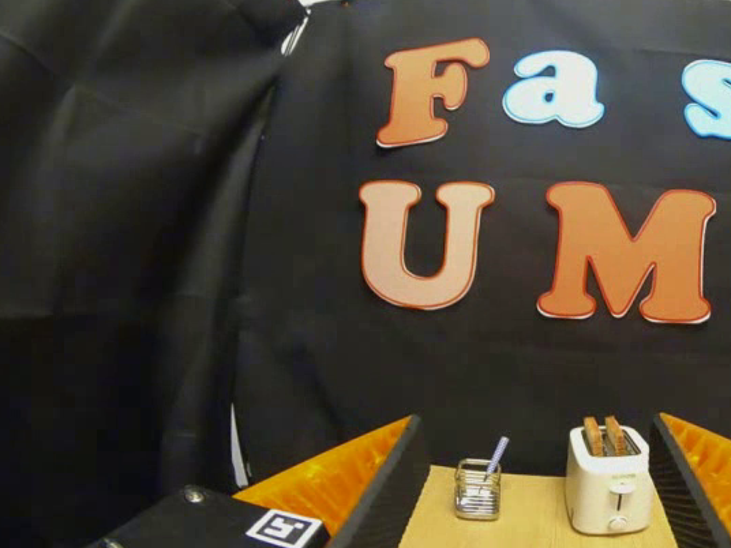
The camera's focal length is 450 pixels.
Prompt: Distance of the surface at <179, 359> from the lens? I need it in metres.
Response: 0.915

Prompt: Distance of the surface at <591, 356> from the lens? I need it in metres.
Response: 0.756

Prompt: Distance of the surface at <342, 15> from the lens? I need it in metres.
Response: 1.183

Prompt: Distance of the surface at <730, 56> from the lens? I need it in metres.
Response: 0.692

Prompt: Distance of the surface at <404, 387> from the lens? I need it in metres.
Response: 0.918

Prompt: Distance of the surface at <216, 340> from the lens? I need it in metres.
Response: 0.992

